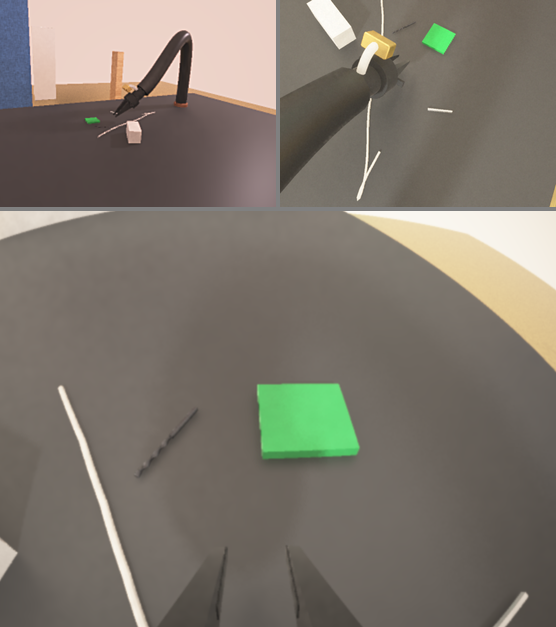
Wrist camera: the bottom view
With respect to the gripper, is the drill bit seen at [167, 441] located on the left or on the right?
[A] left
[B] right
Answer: [A] left
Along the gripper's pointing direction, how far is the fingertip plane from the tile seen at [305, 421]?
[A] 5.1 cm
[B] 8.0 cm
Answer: [B] 8.0 cm
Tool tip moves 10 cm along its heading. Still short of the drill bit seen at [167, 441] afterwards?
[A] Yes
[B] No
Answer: [B] No
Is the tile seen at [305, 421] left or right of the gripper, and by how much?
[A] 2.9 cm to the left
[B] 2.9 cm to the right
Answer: [B] 2.9 cm to the right
